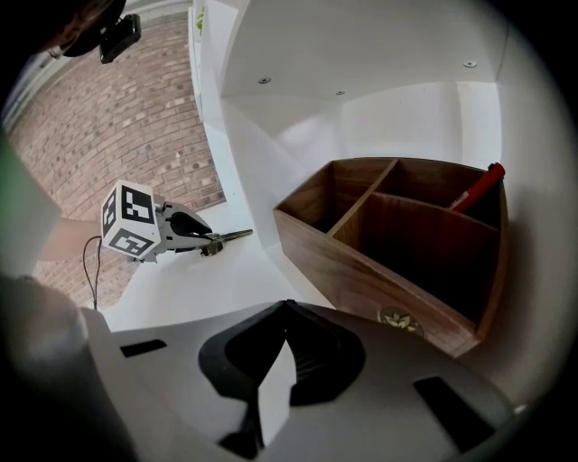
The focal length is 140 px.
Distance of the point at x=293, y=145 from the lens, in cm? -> I'd estimate 18.4 centimetres.
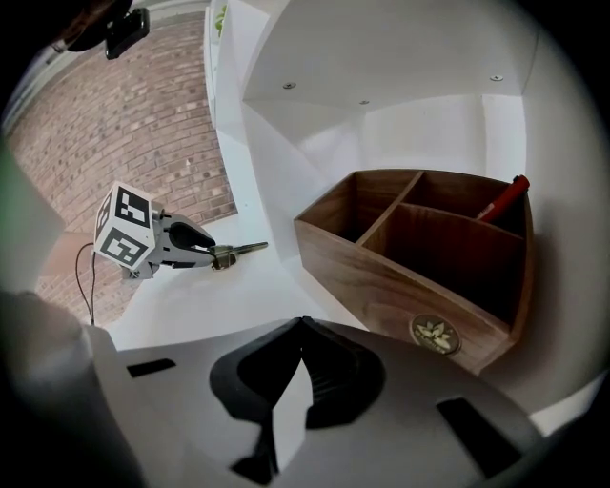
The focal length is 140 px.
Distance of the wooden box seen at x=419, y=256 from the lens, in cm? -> I'd estimate 9.5 centimetres.
